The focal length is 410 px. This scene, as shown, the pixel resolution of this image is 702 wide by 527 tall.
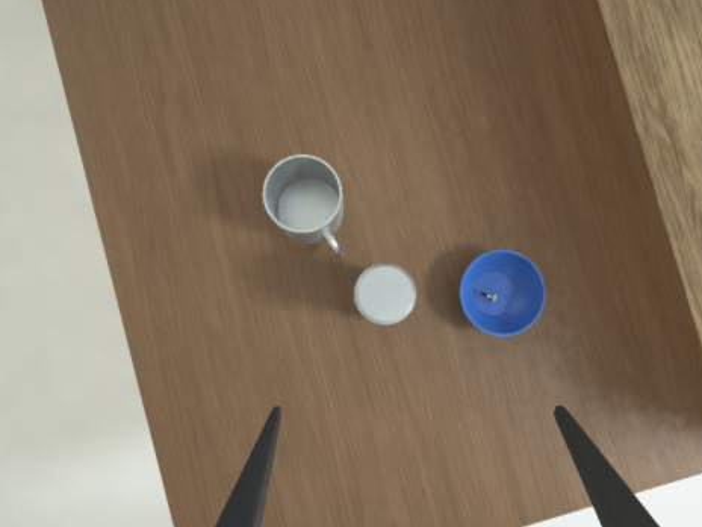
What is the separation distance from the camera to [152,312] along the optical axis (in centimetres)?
54.9

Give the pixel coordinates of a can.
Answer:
(385,294)

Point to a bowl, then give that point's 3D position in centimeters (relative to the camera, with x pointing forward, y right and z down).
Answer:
(510, 290), at (54.7, 21.9, 3.7)

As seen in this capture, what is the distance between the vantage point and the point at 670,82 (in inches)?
24.09

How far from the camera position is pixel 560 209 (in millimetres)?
562

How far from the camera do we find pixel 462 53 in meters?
0.584

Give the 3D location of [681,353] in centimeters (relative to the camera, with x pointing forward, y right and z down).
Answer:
(54.1, 45.7, 12.5)

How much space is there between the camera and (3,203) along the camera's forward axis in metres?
1.219

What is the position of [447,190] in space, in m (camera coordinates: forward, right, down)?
(0.565, 0.135, -0.100)

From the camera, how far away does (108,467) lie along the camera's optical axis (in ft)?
3.746

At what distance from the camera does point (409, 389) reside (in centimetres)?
53.8

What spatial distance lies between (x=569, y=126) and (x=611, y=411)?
1.302 feet

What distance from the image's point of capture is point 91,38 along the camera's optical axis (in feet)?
1.928

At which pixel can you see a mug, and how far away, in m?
(306, 200), 0.560 m

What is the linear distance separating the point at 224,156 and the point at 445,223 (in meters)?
0.315

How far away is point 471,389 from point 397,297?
20.7cm
